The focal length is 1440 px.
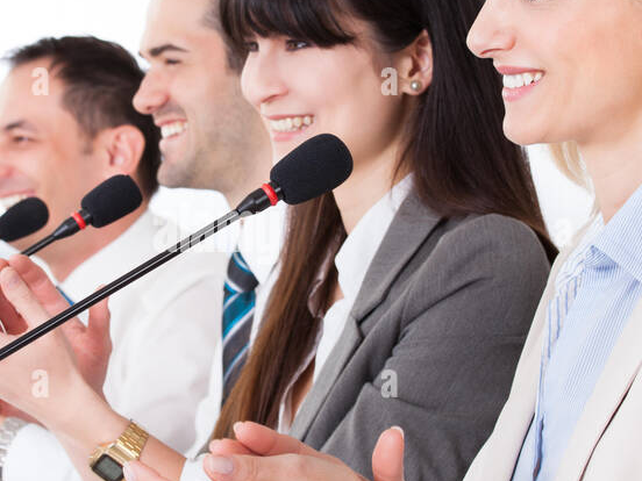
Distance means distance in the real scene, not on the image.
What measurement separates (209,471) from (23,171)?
1.79 meters

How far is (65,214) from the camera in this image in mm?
2706

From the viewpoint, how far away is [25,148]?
273cm

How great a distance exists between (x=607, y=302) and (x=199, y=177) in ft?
4.34

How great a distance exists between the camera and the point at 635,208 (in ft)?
3.96

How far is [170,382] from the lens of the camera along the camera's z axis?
7.29ft

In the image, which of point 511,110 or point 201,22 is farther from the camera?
point 201,22

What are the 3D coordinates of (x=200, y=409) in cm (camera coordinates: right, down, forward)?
(-17, 24, 206)

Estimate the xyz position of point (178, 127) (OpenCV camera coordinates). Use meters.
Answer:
(-0.25, -0.20, 2.48)

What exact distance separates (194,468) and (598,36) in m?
0.53

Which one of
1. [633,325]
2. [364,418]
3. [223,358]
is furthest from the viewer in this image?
[223,358]

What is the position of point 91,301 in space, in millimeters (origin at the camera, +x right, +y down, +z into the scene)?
(-176, 47, 1091)

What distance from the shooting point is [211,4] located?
8.08 ft

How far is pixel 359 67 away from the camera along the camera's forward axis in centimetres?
173

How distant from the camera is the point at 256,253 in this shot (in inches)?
134

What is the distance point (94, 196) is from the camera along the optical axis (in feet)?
5.02

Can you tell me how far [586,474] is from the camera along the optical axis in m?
1.11

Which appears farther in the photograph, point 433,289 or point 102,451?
point 433,289

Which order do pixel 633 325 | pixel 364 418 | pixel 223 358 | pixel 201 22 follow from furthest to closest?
1. pixel 201 22
2. pixel 223 358
3. pixel 364 418
4. pixel 633 325

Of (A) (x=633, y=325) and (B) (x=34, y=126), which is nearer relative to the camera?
(A) (x=633, y=325)

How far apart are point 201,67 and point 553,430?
1363 millimetres

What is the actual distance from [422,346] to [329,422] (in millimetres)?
133

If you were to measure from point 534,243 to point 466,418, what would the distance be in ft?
0.72
